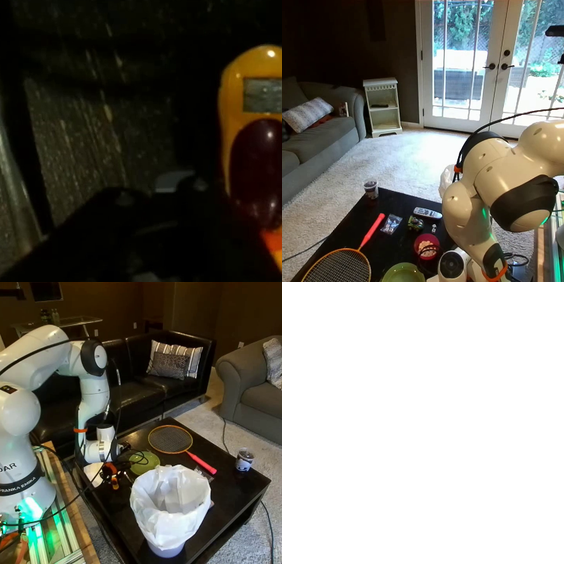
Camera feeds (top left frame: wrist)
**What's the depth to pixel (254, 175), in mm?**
148 mm

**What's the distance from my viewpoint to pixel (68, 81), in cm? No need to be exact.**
17 cm

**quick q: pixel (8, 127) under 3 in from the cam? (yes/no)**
No

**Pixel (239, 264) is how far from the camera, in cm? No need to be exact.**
9 cm

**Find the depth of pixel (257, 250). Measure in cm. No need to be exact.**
10 cm

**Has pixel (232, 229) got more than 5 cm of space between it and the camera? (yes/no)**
Yes

